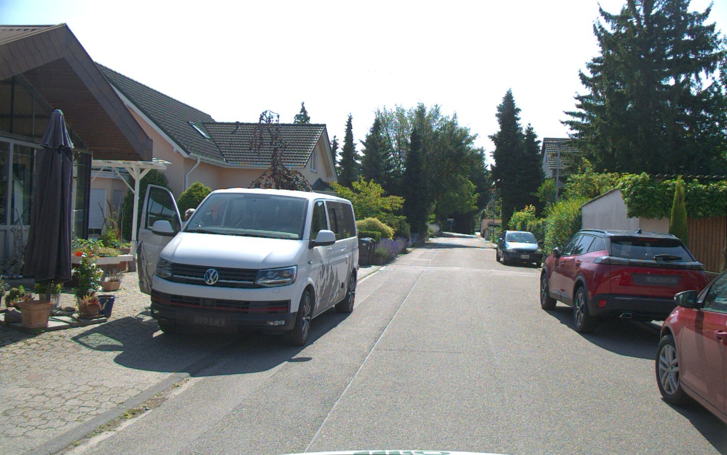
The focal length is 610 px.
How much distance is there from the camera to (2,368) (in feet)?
18.6

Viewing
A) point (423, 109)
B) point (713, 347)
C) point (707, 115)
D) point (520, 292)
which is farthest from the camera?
point (423, 109)

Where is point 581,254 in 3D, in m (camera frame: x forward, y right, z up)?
(9.77, 3.39, -0.47)

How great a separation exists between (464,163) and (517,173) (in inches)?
199

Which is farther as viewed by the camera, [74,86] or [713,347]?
[74,86]

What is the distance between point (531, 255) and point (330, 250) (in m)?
18.5

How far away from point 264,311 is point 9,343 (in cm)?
276

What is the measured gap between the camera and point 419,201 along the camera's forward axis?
1923 inches

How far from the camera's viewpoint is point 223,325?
8.37m

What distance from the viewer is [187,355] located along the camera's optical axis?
21.7ft

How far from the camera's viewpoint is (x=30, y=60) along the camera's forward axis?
10435 millimetres

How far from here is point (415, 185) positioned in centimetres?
4868

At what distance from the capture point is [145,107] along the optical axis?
2697cm

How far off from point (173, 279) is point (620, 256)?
20.1 ft

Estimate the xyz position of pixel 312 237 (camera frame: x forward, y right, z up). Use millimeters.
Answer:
(7944, -734, -169)

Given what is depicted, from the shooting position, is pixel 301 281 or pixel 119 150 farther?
pixel 119 150

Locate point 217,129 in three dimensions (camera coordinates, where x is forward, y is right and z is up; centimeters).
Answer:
(3459, -862, 509)

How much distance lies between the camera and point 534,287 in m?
15.6

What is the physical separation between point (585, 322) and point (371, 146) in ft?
121

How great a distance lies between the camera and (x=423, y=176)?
4931 centimetres

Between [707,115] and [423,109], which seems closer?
[707,115]

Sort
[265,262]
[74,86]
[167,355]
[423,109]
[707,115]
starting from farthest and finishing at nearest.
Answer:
1. [423,109]
2. [707,115]
3. [74,86]
4. [265,262]
5. [167,355]

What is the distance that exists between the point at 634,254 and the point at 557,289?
7.79ft
